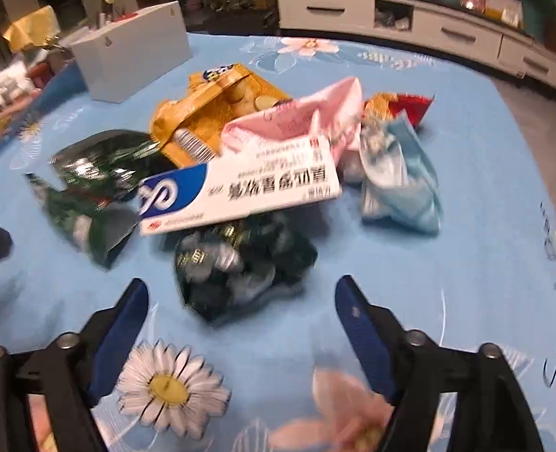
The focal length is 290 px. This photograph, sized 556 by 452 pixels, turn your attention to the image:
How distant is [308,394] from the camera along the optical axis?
14.2 cm

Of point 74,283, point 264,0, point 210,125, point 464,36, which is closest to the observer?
point 74,283

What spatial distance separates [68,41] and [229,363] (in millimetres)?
688

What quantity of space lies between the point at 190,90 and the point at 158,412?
27.2 centimetres

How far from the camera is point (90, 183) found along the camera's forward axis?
19.6 centimetres

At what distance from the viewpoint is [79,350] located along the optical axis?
6.3 centimetres

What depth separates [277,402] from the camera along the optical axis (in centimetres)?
14.0

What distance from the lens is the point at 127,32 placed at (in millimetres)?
313

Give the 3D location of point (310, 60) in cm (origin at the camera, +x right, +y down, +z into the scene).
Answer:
(5.7, -25.2, 39.5)

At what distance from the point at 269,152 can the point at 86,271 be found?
0.17 m

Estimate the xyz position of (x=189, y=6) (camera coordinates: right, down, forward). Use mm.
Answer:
(-961, -2527, 2527)

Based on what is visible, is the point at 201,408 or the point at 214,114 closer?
the point at 201,408

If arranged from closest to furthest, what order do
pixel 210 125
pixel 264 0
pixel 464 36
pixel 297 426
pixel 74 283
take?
pixel 297 426 < pixel 74 283 < pixel 210 125 < pixel 464 36 < pixel 264 0

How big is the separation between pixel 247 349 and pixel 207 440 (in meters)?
0.06

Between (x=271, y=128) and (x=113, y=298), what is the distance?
168mm

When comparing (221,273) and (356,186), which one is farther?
(356,186)

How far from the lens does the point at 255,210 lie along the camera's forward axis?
6.63 inches

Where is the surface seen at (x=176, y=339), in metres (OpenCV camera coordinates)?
(-0.061, 0.072, 0.163)

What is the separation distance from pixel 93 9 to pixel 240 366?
3455 mm

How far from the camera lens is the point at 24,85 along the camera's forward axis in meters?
0.43

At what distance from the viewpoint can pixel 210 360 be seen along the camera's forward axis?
156mm

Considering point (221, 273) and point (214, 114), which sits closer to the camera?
point (221, 273)

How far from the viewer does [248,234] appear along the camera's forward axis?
14.9 cm
